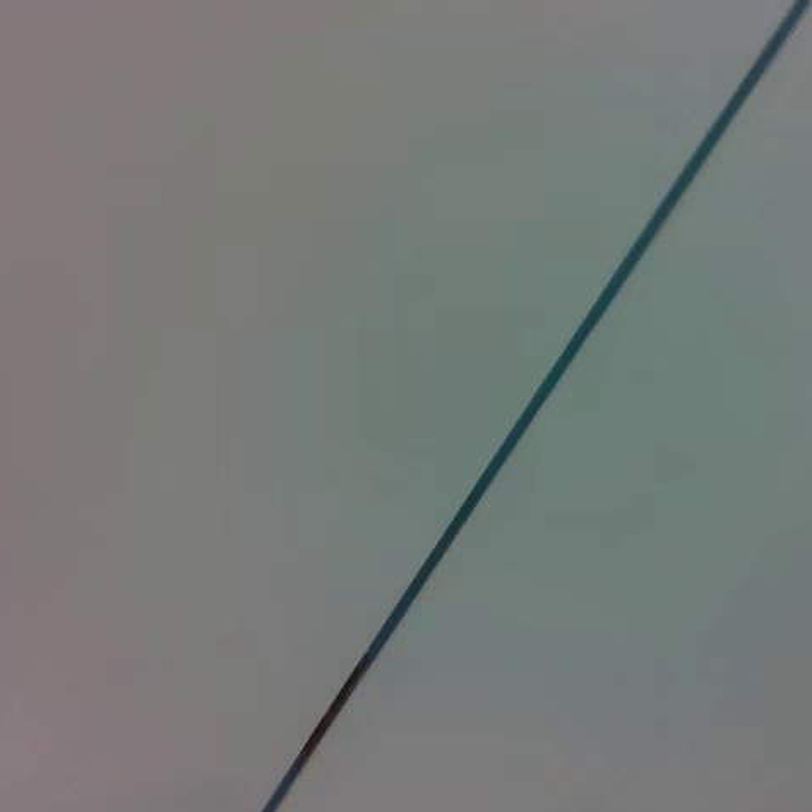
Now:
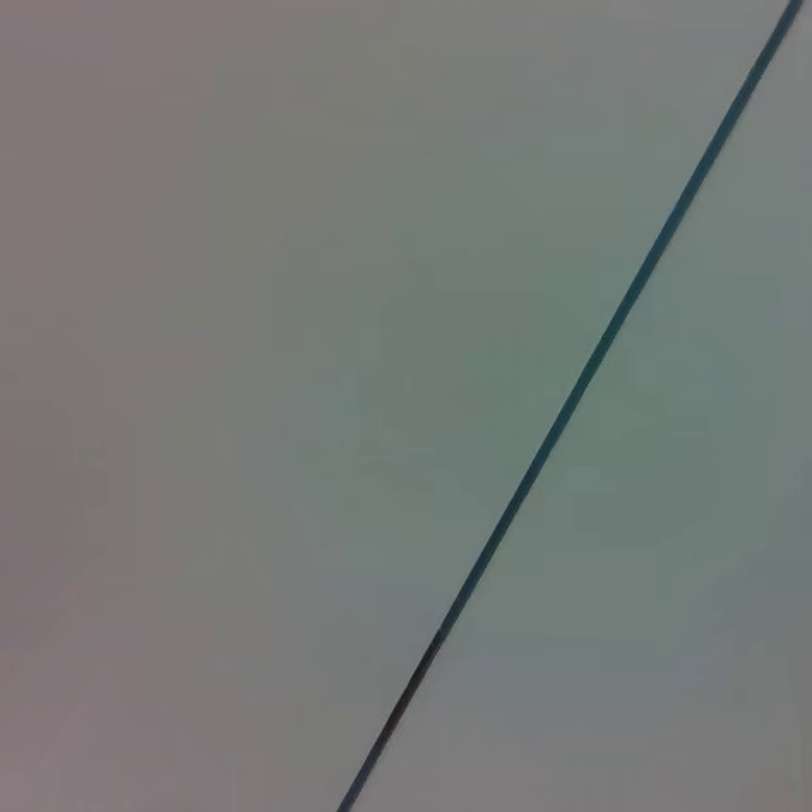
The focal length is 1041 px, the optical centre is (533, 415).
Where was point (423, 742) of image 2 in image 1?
[351, 757]
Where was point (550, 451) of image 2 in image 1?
[510, 453]
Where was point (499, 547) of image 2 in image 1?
[448, 552]
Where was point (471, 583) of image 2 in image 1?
[415, 589]
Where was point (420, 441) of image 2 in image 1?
[371, 432]
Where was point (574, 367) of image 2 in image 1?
[542, 365]
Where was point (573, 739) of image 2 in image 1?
[512, 764]
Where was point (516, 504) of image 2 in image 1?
[469, 508]
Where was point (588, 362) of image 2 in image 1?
[557, 360]
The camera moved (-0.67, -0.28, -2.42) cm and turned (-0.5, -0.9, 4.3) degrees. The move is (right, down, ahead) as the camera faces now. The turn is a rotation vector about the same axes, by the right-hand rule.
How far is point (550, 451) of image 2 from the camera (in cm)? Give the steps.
Same point in image 1: (510, 453)
Lens distortion: small
Without the rotation = (510, 453) rotated by (0.5, 0.9, -4.3) degrees = (529, 445)
Disparity in x = 529 - 550 = -21 px
Pixels from centre = 529 - 533 = -4 px
Depth = (focal length * move right - pixels from centre * move ahead) / disparity = (1041 * (-0.67) - (-4) * (-2.42)) / (-21) = (-697.47 - 9.68) / (-21) = -707.15 / (-21) = 33.7 cm
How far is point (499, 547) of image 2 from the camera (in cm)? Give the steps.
Same point in image 1: (448, 552)
Lens distortion: small
Without the rotation = (448, 552) rotated by (0.5, 0.9, -4.3) degrees = (475, 548)
Disparity in x = 475 - 499 = -24 px
Pixels from centre = 475 - 533 = -58 px
Depth = (focal length * move right - pixels from centre * move ahead) / disparity = (1041 * (-0.67) - (-58) * (-2.42)) / (-24) = (-697.47 - 140.36) / (-24) = -837.83 / (-24) = 34.9 cm
